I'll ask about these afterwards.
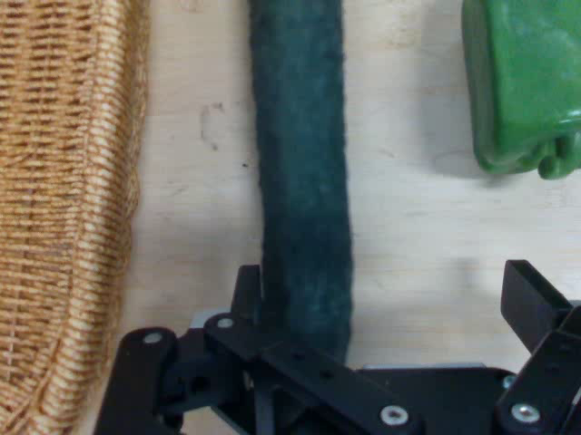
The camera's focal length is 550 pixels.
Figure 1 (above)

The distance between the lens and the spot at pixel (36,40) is 250 mm.
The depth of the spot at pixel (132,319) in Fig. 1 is 231 mm.
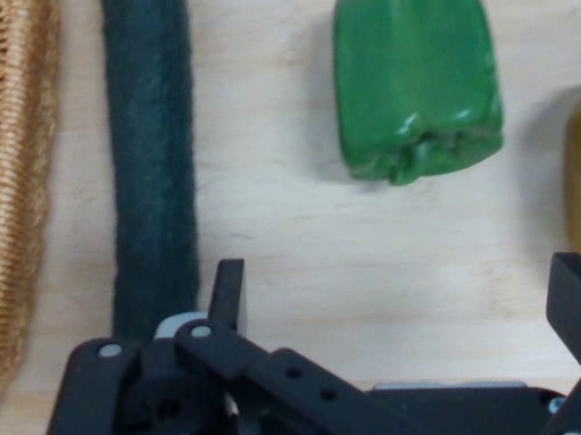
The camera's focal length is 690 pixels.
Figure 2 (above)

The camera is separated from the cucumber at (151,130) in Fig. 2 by 284 mm.
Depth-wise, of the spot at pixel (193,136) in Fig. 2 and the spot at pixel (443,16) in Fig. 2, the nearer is the spot at pixel (443,16) in Fig. 2.
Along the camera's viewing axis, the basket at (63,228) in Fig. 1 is 235 mm out.
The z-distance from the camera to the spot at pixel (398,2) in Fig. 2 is 260 mm.
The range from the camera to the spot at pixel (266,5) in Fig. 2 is 328 mm.
